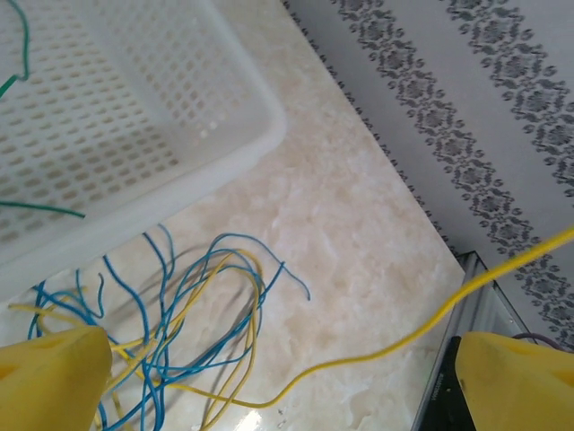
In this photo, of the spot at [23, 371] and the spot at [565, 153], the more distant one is the spot at [565, 153].
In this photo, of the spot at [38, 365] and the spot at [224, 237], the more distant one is the spot at [224, 237].
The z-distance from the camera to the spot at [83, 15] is 12.9 in.
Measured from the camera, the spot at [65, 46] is 12.0 in away.
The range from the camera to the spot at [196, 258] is 12.4 in.
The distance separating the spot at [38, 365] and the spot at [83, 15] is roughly 14.3 in.
